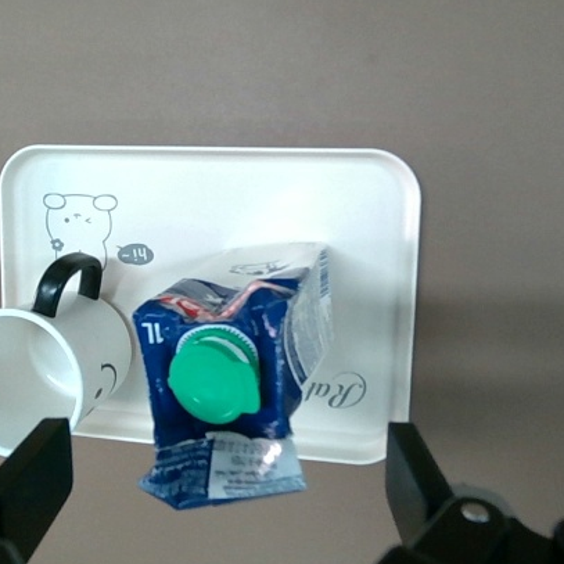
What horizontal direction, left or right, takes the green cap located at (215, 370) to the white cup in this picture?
left
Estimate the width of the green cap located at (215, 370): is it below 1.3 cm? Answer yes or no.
no
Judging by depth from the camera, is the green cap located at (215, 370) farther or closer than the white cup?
closer
